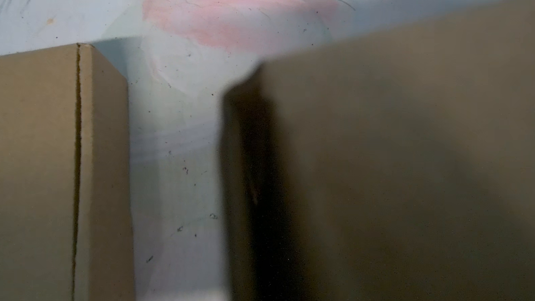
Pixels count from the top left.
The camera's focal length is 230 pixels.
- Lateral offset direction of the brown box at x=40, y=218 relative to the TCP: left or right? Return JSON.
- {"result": "left"}
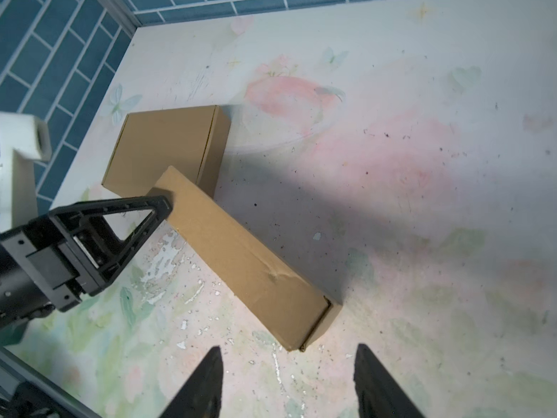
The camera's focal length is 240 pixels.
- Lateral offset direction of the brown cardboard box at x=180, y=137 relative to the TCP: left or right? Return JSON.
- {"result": "left"}
